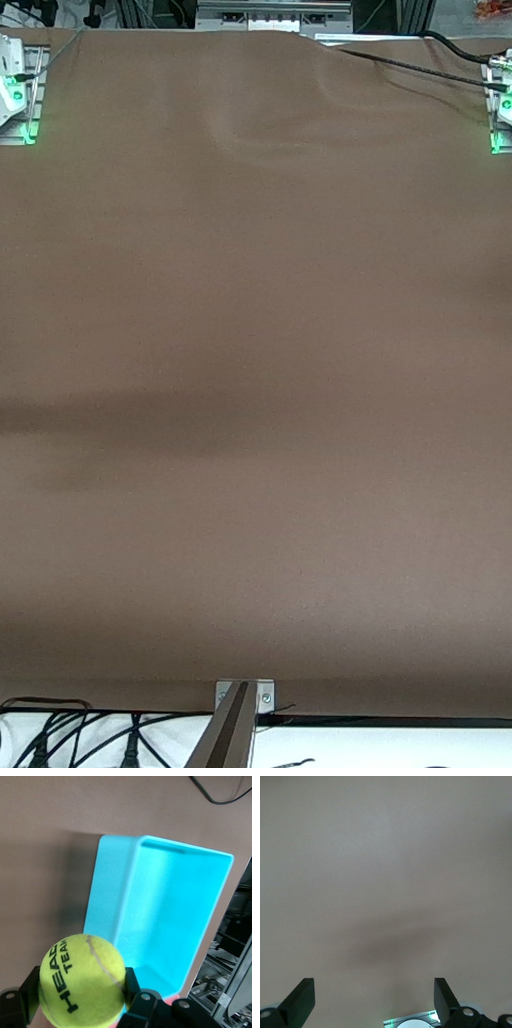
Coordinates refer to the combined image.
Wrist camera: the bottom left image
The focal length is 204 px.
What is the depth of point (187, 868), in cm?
44.1
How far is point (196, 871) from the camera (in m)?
0.426
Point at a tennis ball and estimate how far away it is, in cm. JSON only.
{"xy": [82, 981], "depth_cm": 12.1}
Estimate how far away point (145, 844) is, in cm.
37.4
